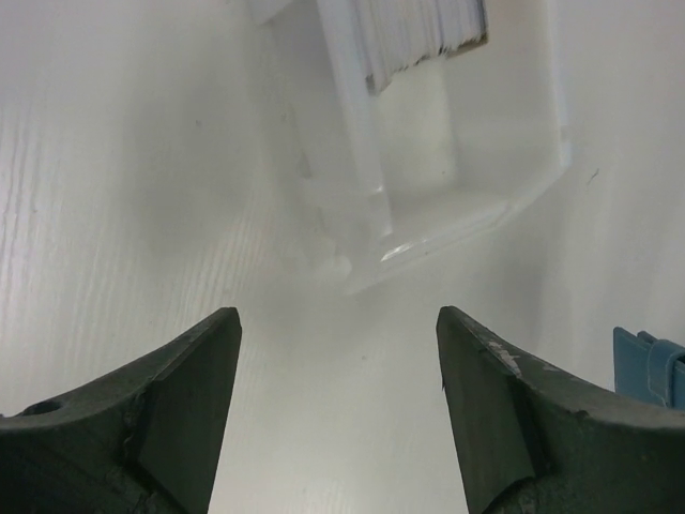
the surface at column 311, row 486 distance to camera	12 inches.
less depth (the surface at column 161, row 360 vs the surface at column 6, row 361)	The surface at column 161, row 360.
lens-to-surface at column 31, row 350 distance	8 inches.
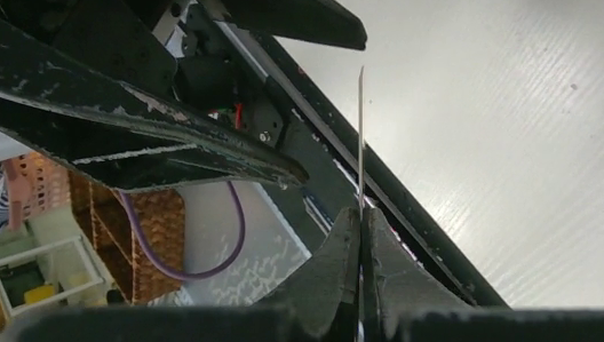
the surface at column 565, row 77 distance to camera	11 inches.
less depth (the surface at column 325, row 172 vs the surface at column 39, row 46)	The surface at column 39, row 46.
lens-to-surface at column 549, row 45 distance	11 inches.
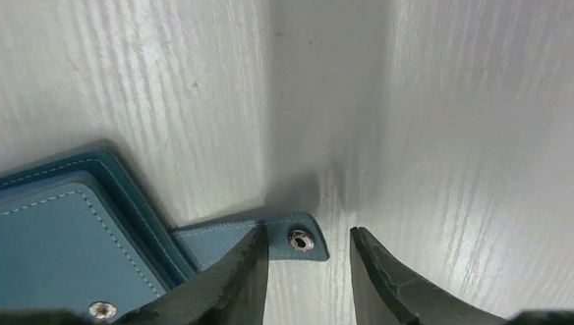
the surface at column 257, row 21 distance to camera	5 inches.
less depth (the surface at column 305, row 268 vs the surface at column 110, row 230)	The surface at column 110, row 230.
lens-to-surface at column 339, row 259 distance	7 inches.
